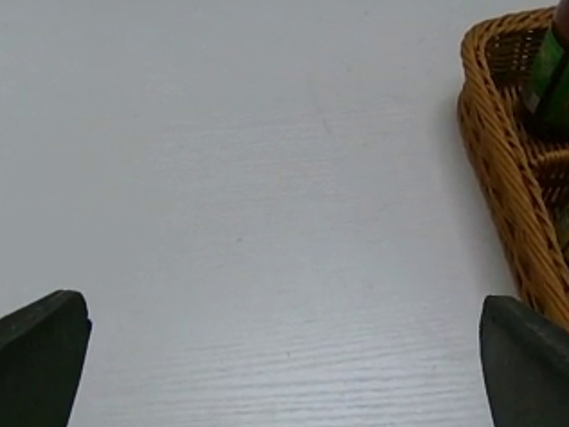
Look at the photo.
Compared with point (x=83, y=343), point (x=90, y=0) is farther from the lens by 44.5 centimeters.
Compared with point (x=524, y=197), point (x=535, y=40) is farther from the lens by 9.1 centimeters.
Along the camera's viewing axis, point (x=312, y=332) is 42.6 centimeters out.
Point (x=281, y=377) lies at roughly 41.1 centimeters from the camera.
